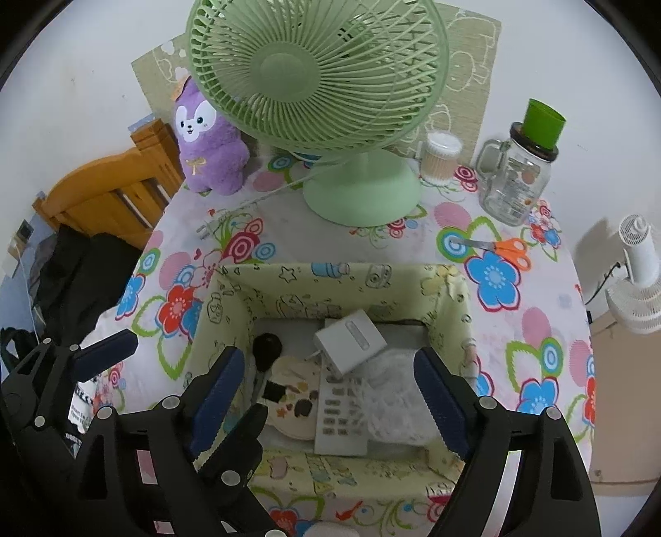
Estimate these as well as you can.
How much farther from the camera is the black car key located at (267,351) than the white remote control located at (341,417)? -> Around 5.9 centimeters, I think.
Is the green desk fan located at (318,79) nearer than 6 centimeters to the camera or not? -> no
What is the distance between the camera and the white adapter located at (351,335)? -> Around 19.5 centimeters.
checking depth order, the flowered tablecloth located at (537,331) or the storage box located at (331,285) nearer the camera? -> The nearer one is the storage box.
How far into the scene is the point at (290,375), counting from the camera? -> Its depth is about 22.1 centimeters.
